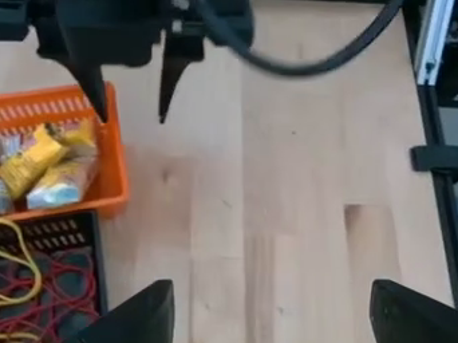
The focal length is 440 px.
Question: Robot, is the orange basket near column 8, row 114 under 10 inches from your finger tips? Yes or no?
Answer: no

